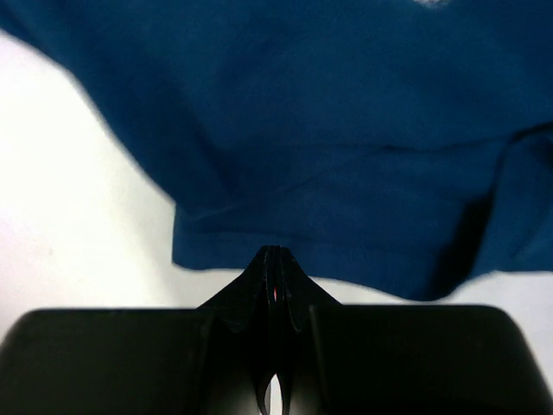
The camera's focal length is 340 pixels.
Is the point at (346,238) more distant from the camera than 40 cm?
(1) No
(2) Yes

(1)

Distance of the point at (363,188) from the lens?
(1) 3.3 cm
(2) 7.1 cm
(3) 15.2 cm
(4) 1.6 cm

(3)

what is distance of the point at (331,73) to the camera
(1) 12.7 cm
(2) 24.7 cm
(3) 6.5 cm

(1)

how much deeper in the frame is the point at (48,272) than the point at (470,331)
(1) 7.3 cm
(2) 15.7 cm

(2)

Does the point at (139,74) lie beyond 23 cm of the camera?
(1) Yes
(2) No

(2)

